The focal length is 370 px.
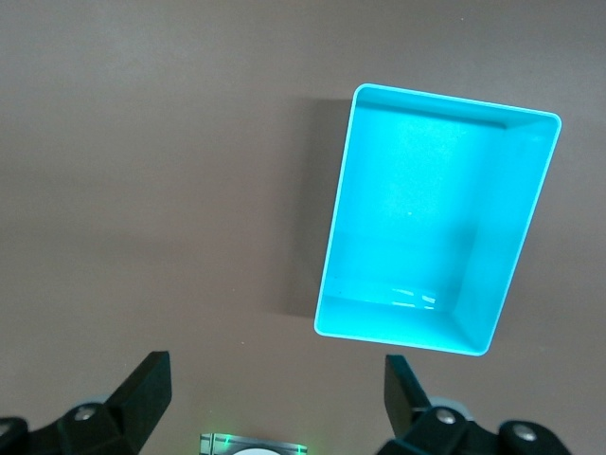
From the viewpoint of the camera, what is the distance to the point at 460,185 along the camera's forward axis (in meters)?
0.535

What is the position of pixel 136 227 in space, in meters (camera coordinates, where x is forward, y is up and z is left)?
(0.561, 0.003, 0.259)

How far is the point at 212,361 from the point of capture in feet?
2.047

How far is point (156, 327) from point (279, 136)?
0.374m

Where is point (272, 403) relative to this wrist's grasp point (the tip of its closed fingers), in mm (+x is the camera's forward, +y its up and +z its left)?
(482, -249, 48)

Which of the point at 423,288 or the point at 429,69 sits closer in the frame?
the point at 429,69

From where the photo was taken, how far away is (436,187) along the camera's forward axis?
21.12 inches

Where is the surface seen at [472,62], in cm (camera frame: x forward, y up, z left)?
(49.2, 22.6, -22.6)

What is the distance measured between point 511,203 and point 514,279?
0.531ft

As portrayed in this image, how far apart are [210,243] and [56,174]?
0.248 m

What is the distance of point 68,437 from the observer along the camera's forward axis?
0.315 feet

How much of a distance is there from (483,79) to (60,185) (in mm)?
629

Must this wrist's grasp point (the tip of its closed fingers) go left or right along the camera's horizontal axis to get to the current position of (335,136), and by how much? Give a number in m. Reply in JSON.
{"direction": "right", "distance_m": 0.054}

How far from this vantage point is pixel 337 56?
493 millimetres

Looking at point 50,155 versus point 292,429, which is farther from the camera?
point 292,429

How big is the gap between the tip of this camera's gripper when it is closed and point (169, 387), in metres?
0.048

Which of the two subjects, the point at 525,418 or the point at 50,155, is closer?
the point at 50,155

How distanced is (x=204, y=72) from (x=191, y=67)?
0.062 ft

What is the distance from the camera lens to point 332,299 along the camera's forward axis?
22.91 inches

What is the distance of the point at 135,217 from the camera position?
557mm

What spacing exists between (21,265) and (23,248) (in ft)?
0.099

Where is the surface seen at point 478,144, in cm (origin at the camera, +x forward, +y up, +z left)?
(51.9, 12.0, -24.7)

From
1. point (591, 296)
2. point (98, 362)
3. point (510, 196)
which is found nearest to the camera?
point (510, 196)

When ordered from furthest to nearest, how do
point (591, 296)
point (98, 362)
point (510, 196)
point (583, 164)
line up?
point (98, 362) → point (591, 296) → point (583, 164) → point (510, 196)

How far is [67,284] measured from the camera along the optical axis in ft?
1.933

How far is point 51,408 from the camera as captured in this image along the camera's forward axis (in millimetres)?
656

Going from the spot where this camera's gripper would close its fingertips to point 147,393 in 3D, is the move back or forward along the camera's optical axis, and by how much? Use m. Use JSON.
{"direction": "back", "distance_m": 0.036}
